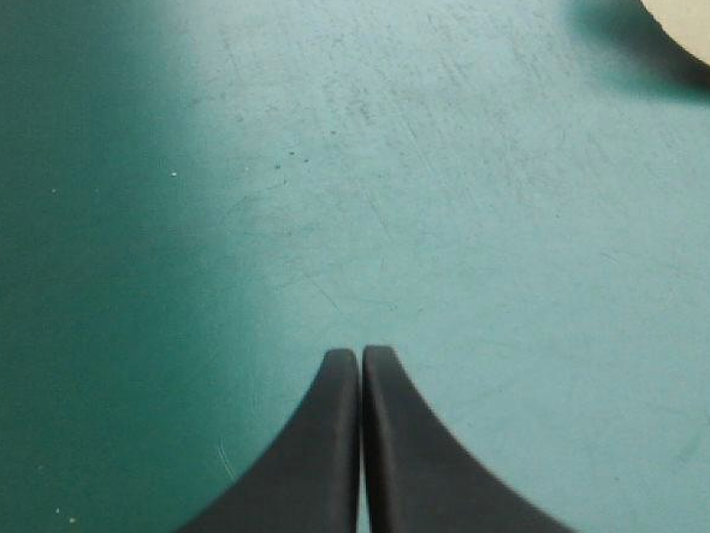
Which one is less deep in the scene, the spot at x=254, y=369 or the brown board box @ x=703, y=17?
the spot at x=254, y=369
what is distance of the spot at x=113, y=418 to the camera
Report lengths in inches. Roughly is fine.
10 inches
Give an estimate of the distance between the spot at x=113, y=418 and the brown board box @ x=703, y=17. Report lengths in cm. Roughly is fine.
40 centimeters
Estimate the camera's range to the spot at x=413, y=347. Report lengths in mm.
271 millimeters
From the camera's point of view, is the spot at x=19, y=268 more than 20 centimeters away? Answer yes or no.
yes
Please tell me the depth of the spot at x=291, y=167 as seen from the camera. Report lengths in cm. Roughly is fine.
33 centimeters
